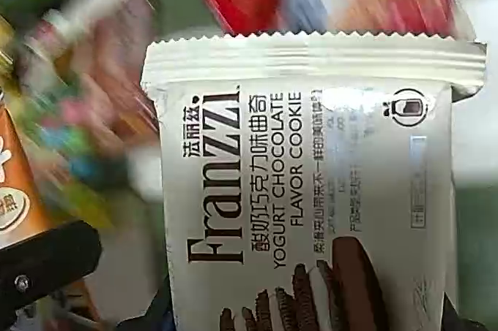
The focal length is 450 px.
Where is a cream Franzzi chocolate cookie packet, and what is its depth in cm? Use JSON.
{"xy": [305, 153], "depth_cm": 9.5}
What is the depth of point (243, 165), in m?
0.10
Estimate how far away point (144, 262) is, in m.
0.21
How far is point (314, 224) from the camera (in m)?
0.10
